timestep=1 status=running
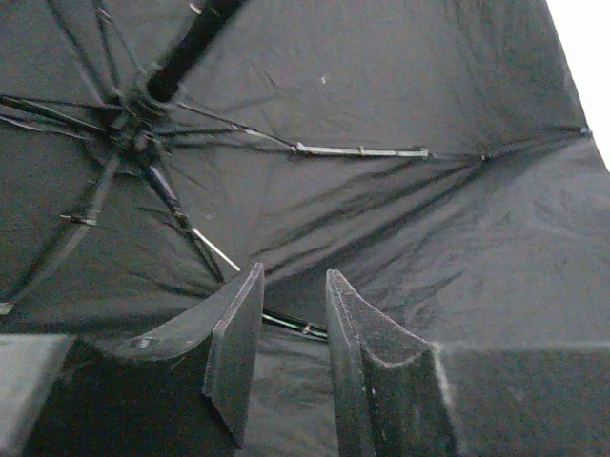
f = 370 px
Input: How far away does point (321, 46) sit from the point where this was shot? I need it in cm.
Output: Depth: 38.9 centimeters.
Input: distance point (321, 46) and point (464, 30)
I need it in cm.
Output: approx 16.5 centimeters
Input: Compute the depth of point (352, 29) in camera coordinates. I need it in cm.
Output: That's 38.8 centimeters.
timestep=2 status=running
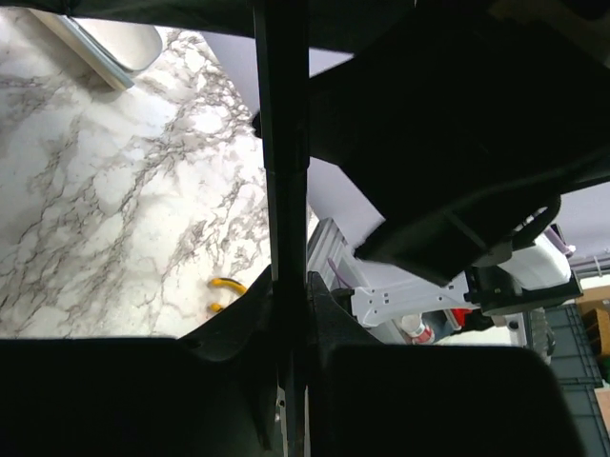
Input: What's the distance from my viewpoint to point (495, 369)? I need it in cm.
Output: Estimated at 3.3 centimeters.
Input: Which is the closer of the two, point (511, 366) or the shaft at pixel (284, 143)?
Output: That's point (511, 366).
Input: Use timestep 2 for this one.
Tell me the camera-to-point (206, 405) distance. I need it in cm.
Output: Its depth is about 4.6 centimeters.
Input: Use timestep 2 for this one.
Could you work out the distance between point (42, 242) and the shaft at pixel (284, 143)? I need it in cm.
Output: It comes to 43.4 centimeters.
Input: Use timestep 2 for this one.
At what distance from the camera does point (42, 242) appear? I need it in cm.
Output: The depth is 40.3 centimeters.
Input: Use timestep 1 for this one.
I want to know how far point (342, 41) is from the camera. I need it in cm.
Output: It's roughly 39.1 centimeters from the lens.
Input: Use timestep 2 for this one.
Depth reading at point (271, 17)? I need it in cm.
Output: Approximately 6.8 centimeters.
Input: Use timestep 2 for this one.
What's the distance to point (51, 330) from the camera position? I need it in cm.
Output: I'd estimate 38.8 centimeters.
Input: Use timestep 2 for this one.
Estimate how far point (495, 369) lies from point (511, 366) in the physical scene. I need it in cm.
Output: approx 0.2 centimeters
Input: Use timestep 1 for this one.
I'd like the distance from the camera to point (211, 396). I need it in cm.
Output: Looks like 6.8 centimeters.
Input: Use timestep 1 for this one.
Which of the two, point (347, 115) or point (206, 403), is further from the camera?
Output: Point (347, 115) sits farther back.
